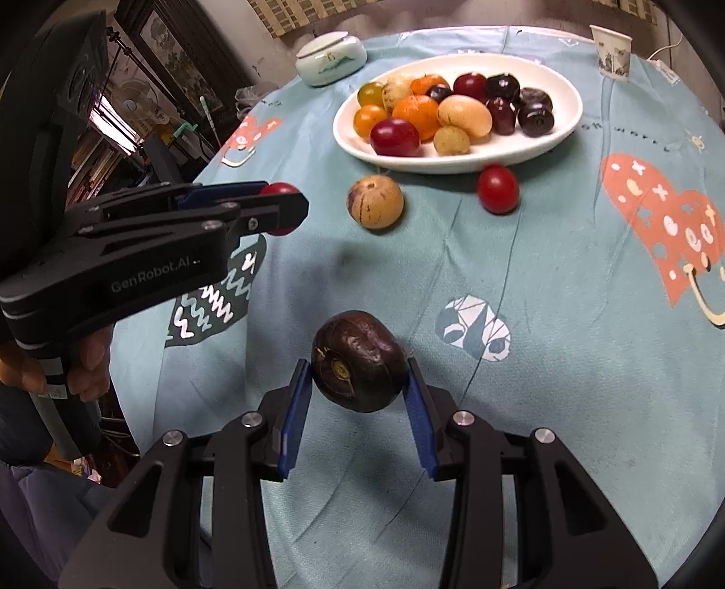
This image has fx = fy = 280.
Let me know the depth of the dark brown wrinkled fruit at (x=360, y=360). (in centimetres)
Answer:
Roughly 10.3 cm.
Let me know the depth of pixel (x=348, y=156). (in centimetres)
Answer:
Roughly 26.2 cm.
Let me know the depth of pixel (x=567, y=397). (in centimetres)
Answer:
Roughly 10.9 cm.
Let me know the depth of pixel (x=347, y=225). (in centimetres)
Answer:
Roughly 21.8 cm.
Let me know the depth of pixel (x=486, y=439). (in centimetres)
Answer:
Roughly 6.5 cm.
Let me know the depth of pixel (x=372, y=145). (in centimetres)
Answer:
Roughly 19.8 cm.
